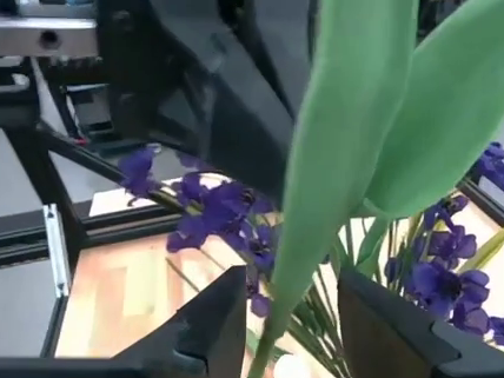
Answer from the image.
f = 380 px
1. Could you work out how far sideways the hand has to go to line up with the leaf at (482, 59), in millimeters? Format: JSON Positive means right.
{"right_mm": 30}
